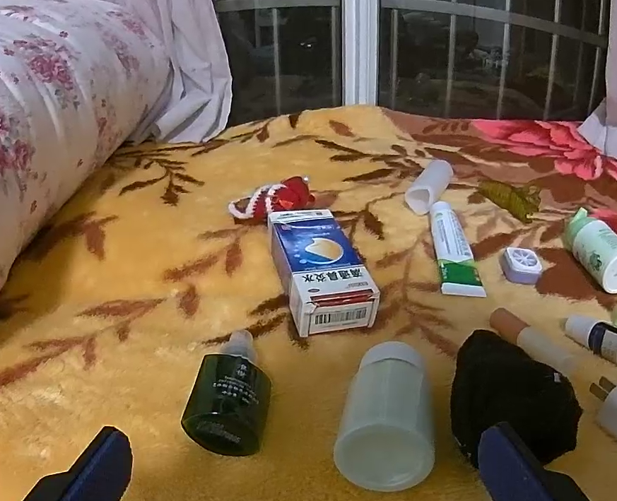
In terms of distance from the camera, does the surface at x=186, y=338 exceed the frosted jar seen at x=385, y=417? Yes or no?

Yes

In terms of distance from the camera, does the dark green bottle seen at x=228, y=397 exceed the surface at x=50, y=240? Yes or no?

No

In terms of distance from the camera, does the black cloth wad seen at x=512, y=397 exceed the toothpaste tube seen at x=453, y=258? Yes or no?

No

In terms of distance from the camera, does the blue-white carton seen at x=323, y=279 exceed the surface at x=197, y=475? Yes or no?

Yes

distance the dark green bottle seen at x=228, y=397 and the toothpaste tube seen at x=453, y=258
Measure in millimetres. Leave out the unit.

230

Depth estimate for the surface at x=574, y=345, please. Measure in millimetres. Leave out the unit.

264

